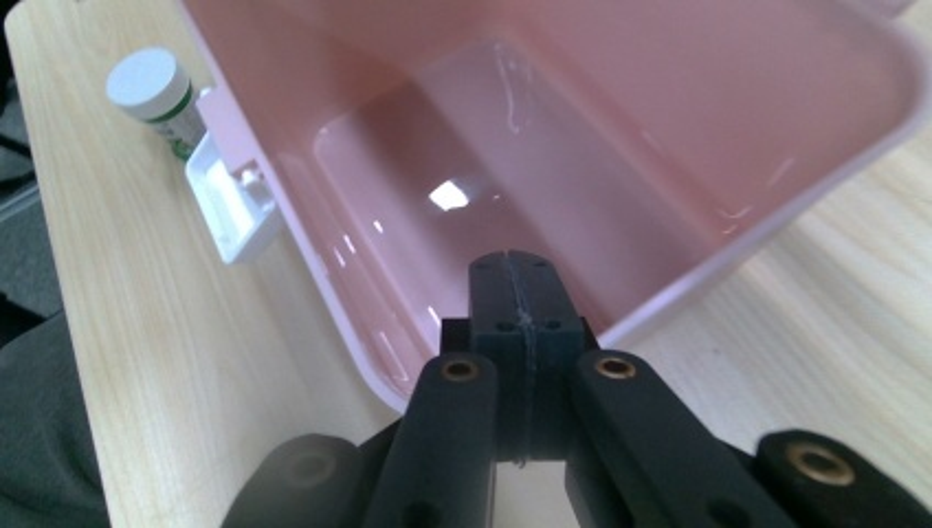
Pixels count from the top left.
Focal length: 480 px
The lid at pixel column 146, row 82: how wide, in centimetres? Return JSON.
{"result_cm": 3.8}
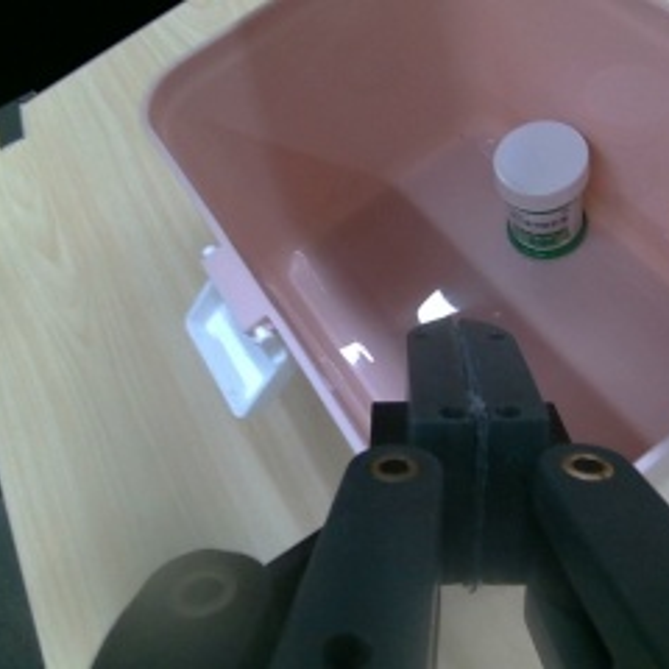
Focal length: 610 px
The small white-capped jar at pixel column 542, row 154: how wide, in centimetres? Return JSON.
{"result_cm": 3.3}
